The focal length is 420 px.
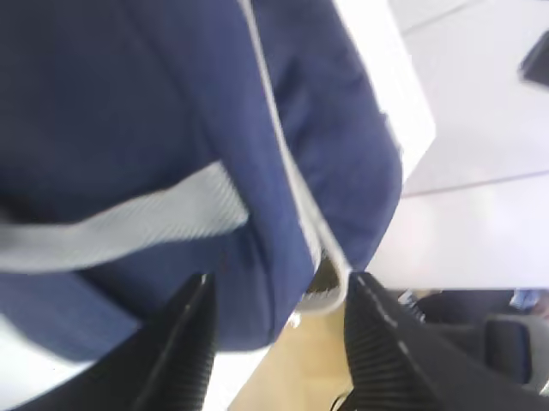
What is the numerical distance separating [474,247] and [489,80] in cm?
37.7

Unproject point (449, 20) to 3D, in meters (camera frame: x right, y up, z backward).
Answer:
(0.287, 0.281, -0.696)

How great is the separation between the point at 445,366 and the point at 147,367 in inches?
2.00

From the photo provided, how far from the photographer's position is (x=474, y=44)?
0.69 meters

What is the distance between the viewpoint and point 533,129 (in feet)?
2.38

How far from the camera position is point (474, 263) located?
946mm

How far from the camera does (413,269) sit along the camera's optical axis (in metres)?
1.04

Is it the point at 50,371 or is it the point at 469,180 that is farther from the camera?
the point at 469,180

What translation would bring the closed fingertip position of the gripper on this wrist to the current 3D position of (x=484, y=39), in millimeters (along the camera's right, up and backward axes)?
(334, 280, -565)

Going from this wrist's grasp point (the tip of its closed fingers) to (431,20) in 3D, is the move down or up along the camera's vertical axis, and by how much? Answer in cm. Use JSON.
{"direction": "up", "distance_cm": 32.2}

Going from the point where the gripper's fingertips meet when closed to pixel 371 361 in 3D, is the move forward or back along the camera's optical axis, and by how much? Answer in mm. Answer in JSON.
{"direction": "back", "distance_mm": 24}

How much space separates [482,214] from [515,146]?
0.559 feet

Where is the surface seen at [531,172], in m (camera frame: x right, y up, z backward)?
(0.463, 0.035, -0.768)

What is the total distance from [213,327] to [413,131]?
2.034 ft

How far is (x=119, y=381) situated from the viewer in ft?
0.22

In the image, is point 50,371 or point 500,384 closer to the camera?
point 500,384

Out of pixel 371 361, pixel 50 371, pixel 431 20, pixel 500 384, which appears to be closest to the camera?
pixel 500 384

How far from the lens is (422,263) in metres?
1.02

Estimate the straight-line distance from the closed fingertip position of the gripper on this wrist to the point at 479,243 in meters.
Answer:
0.91

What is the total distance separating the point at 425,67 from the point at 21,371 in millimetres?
736

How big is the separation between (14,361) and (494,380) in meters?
0.26

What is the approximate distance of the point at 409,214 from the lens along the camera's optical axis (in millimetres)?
951

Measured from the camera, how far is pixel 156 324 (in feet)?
0.28

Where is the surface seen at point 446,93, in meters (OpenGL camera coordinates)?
(0.309, 0.176, -0.763)

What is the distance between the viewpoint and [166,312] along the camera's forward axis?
0.303ft

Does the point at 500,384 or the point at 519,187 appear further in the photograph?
the point at 519,187

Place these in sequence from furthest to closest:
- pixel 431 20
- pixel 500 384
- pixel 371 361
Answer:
1. pixel 431 20
2. pixel 371 361
3. pixel 500 384
